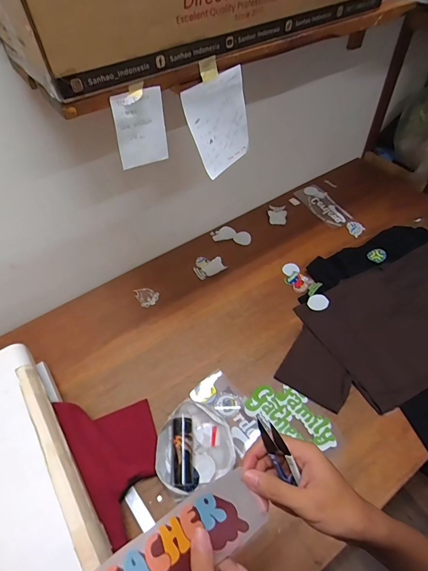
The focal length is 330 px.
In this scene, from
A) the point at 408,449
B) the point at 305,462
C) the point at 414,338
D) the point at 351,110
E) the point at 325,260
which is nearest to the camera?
the point at 305,462

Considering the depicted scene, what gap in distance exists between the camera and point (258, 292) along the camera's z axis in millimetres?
1052

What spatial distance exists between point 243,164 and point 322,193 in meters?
0.448

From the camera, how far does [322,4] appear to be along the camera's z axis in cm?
54.1

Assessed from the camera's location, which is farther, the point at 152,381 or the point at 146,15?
the point at 152,381

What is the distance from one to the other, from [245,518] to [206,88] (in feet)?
1.858

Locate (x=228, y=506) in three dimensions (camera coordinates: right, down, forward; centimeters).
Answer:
(1.4, 21.1, 32.1)

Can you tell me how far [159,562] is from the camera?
283 millimetres

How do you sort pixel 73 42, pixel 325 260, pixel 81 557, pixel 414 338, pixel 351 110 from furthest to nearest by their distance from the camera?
pixel 351 110, pixel 325 260, pixel 414 338, pixel 81 557, pixel 73 42

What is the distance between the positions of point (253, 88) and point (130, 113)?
112.0 centimetres

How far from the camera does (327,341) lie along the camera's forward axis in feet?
3.011

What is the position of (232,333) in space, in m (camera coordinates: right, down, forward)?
(0.055, 0.139, 0.972)

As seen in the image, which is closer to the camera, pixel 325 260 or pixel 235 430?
pixel 235 430

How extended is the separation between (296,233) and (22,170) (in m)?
0.905

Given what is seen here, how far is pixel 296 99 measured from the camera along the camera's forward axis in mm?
1393

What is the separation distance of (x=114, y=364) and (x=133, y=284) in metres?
0.274

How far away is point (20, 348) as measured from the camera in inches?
29.90

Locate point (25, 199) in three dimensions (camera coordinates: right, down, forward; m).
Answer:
(-0.581, -0.265, 1.018)

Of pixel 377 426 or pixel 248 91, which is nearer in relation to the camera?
pixel 377 426

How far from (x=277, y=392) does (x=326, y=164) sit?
115.2cm

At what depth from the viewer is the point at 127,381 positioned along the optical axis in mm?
893

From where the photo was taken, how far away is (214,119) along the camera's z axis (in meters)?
0.551

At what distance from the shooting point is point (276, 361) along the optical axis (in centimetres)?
90.9
